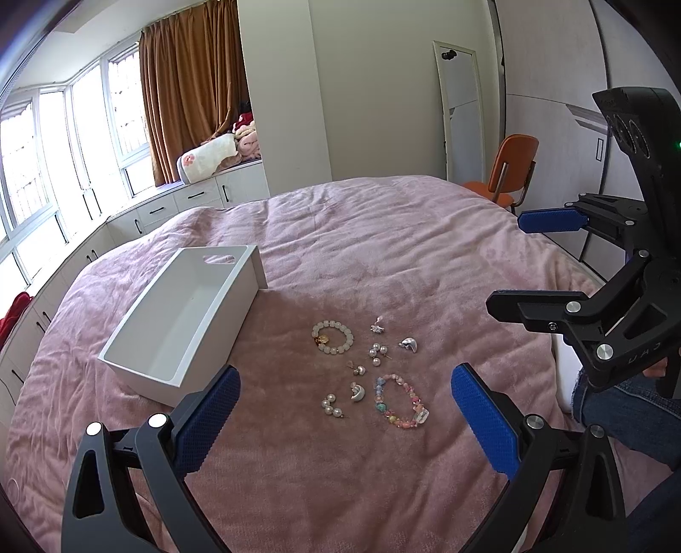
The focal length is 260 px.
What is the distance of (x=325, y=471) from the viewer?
0.253 meters

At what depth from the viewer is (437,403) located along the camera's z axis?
0.315 metres

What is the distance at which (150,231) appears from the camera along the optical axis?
1582mm

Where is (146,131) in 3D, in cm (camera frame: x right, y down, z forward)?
(-179.9, -148.2, 152.0)

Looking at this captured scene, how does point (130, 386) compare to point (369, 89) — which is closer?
point (130, 386)

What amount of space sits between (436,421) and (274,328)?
0.954ft

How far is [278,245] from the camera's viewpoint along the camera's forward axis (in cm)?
64.6

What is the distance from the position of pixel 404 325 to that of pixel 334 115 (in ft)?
4.558

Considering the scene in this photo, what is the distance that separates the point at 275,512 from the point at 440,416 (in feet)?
0.781

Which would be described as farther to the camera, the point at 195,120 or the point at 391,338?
the point at 195,120

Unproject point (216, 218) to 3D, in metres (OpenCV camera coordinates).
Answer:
(-0.452, -0.269, 0.825)

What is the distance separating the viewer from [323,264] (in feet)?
1.826

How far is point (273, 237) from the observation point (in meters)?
0.685

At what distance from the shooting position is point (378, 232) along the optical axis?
24.96 inches

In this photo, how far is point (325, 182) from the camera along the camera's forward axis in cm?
144.4

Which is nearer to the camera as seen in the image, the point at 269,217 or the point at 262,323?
the point at 262,323

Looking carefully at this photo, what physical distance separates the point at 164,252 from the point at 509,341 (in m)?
0.821

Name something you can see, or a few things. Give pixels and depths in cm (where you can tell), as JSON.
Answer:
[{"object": "empty white box", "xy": [141, 362], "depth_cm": 33.1}, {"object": "pink bedspread", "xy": [383, 255], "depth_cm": 55.7}, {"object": "white bead bracelet", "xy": [332, 338]}, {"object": "orange chair", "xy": [507, 170], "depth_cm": 85.7}, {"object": "leaning mirror", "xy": [460, 111]}, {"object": "silver earring", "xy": [409, 345], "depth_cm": 38.3}]
